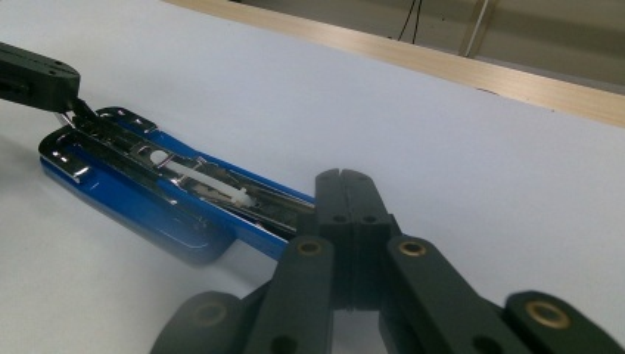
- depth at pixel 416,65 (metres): 0.329
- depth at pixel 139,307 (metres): 0.133
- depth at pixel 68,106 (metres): 0.176
